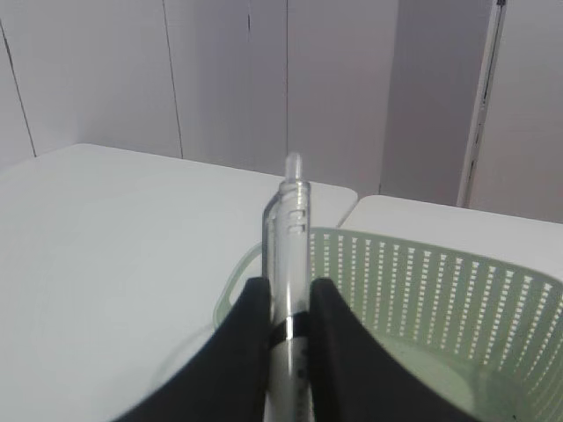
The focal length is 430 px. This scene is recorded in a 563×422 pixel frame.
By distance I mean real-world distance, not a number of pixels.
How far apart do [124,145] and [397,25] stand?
964 mm

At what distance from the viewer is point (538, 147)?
3.918ft

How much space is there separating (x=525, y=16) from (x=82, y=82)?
1.052m

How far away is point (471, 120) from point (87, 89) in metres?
1.007

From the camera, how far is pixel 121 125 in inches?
39.86

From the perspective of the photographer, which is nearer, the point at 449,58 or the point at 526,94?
the point at 526,94

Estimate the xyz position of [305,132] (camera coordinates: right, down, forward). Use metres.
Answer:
(0.095, -0.258, 1.740)

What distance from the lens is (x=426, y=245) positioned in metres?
0.331

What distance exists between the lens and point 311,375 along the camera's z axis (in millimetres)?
104

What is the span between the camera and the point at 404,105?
1.489 m

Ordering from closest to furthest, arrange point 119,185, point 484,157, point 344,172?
point 119,185, point 484,157, point 344,172

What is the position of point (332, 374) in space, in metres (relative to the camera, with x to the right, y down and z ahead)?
(0.009, 0.032, 0.078)

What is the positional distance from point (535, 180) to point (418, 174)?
363 mm

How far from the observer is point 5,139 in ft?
2.555

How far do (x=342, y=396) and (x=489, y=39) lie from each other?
128.3 centimetres

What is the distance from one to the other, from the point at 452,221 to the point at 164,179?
443 mm

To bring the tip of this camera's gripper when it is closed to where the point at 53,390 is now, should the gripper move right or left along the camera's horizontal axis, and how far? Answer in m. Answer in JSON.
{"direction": "left", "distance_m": 0.174}

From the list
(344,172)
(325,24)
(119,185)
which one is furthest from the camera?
(344,172)

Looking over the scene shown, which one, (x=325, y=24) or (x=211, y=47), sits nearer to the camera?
(x=211, y=47)

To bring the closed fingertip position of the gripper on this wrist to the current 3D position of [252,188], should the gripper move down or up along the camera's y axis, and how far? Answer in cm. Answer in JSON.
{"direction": "up", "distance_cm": 4.4}

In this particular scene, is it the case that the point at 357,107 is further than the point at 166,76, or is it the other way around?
the point at 357,107

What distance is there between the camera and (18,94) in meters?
0.785

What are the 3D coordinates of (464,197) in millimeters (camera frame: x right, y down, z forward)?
(564, 3, 1342)

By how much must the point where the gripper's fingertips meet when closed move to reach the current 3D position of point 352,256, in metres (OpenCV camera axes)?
(0.056, 0.018, 0.237)

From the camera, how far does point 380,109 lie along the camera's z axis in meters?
1.578

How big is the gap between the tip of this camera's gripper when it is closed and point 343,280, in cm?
25.4

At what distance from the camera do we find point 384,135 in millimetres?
1612
